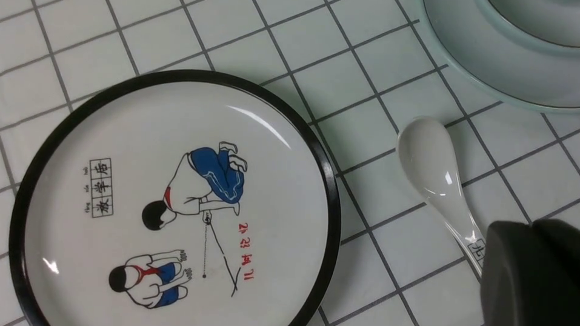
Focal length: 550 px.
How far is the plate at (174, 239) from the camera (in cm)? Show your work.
True size ≈ 18.7 cm
Edges: (15, 202), (339, 202)
Size in the image = 339 - 15 = 324 px
Distance = focal length · true size / size in the image = 550 · 18.7 / 324 = 31.7 cm
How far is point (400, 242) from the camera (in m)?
0.34
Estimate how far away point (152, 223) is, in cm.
33.2
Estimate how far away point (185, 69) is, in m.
0.37
